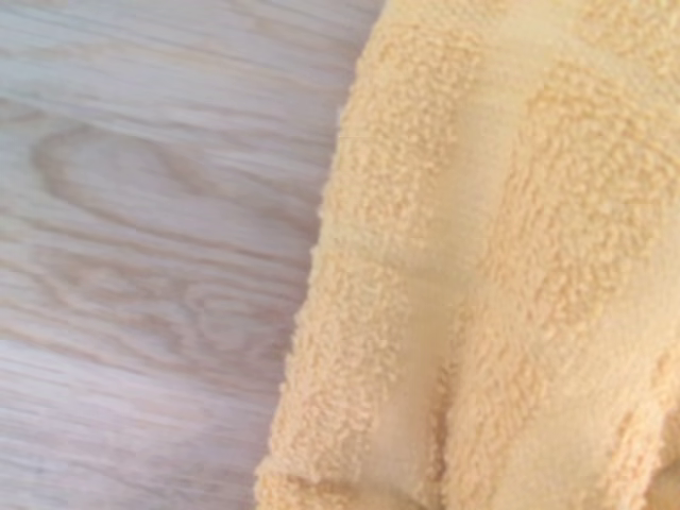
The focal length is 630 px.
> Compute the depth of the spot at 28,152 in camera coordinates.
Around 5.8 inches.
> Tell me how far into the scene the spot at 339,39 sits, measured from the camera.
Around 6.3 inches.
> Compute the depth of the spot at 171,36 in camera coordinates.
Around 6.1 inches.
